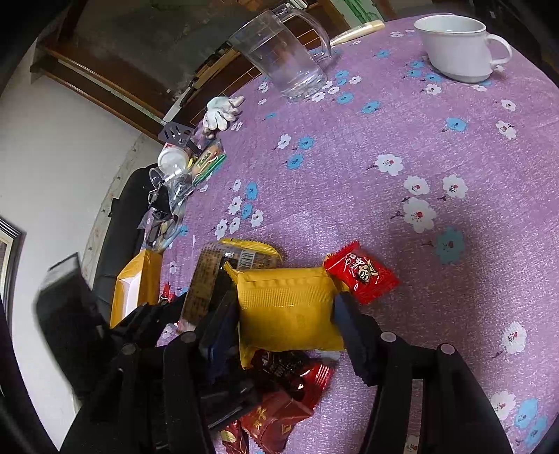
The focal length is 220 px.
Compute the depth difference, pixel [188, 122] minus pixel [406, 239]. [centimetres] Digits only. 105.1
Estimate how far from the lens pixel [136, 238] is. [centimetres] Digits only. 113.0
depth of pixel [135, 221]
[centimetres] Digits only. 115.4
Compare the depth of pixel [436, 234] and pixel [366, 151]. Which is farther? pixel [366, 151]
Less than 20 cm from the camera: is that where pixel [312, 92] is? No.
How much is the distance from pixel [312, 92] to pixel [366, 151]? [centimetres] Digits only. 17.7
